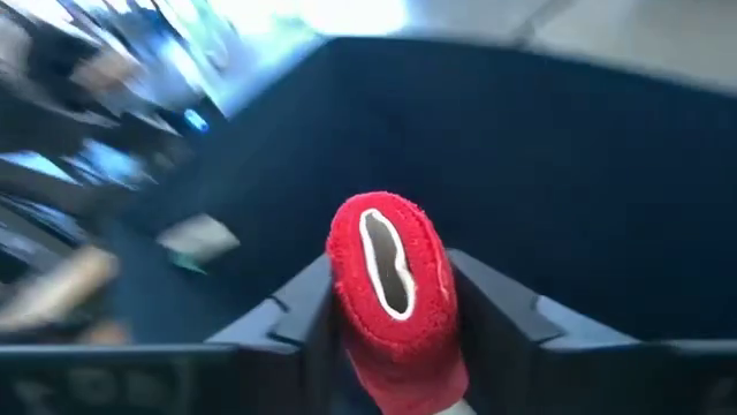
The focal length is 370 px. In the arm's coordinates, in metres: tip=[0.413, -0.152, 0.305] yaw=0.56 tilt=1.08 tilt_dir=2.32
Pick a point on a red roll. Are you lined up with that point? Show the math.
Red roll: at (386, 271)
Spot straight below the gripper: (403, 272)
Gap right in the picture ≈ 0.001 m
Gap up in the picture ≈ -0.012 m
Picture right, in the arm's axes = (cos(yaw), sin(yaw)) = (cos(0.56), sin(0.56)) = (0.847, 0.531)
Picture up, in the arm's axes = (-sin(yaw), cos(yaw)) = (-0.531, 0.847)
Move = gap right · picture right + gap up · picture up = 0.001 · (0.847, 0.531) + (-0.012) · (-0.531, 0.847) = (0.007, -0.010) m
Goal = tip + move = (0.413, -0.152) + (0.007, -0.010) = (0.420, -0.162) m
Distance to move = √(0.007² + (-0.010)²) = 0.012 m
Lined up (within 0.02 m)? 0.012 < 0.02, so yes
